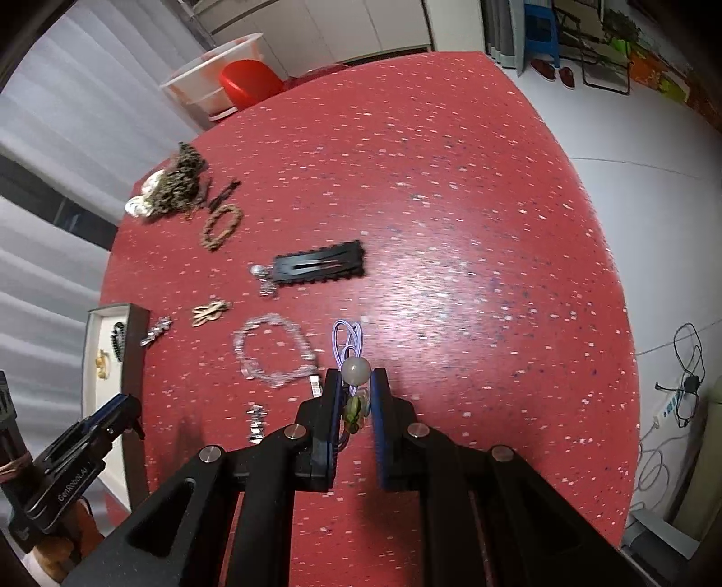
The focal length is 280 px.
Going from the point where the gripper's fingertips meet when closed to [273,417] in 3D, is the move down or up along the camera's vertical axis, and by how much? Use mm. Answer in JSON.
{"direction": "down", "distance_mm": 52}

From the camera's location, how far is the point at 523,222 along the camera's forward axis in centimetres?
18.3

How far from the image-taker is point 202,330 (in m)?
0.253

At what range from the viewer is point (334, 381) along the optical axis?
108 mm

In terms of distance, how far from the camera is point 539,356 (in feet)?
0.516

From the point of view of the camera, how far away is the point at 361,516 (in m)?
0.164

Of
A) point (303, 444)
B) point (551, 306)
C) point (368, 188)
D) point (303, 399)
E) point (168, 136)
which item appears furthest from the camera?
point (168, 136)

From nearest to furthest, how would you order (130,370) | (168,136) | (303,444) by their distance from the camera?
(303,444), (130,370), (168,136)

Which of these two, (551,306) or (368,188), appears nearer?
(551,306)

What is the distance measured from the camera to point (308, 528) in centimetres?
17.1

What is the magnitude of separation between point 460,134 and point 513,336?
19.8cm

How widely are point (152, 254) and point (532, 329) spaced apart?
46.5 cm

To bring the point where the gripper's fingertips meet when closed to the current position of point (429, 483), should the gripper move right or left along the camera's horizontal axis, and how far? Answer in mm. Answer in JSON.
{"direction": "right", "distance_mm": 17}

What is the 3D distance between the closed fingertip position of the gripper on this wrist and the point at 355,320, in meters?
0.081

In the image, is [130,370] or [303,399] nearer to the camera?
[303,399]

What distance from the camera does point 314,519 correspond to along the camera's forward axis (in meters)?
0.173

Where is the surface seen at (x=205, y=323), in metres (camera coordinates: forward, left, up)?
(0.254, 0.150, -0.017)

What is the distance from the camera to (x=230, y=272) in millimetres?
260

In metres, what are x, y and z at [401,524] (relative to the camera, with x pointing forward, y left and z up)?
(0.154, -0.035, -0.157)

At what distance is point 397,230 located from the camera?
8.42 inches

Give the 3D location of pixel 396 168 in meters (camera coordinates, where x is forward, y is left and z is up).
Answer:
(0.231, -0.039, 0.128)

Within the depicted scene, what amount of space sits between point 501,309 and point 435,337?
0.051 metres

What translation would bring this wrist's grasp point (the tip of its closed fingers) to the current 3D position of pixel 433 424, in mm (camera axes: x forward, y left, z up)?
(40, -52, -42)

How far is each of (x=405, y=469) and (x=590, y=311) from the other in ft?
0.615

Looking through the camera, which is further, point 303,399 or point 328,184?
point 328,184

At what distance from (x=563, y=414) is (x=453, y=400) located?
8.5 cm

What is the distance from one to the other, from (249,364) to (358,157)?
0.222 meters
